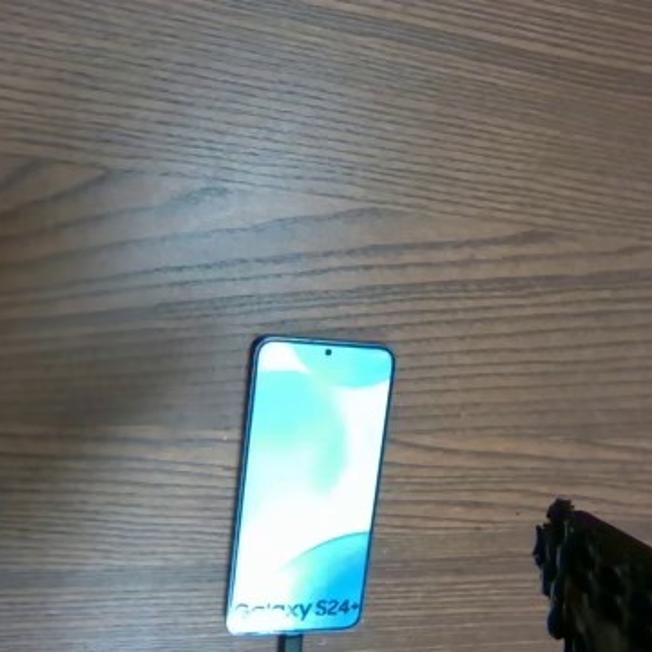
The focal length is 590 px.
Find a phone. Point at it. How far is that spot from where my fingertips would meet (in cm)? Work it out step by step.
Where the fingertips would meet: at (265, 535), depth ≈ 9.5 cm
Phone: at (319, 381), depth ≈ 29.7 cm
Forward = object depth - fingertip depth = 29.7 - 9.5 = 20.2 cm
Right of the fingertips ≈ 2.5 cm
Down from the fingertips ≈ -0.7 cm
Distance = √(forward² + right² + down²) = √(20.2² + 2.5² + (-0.7)²) = 20.4 cm
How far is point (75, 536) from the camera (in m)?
0.285
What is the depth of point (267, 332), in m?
0.296
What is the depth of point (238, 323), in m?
0.291
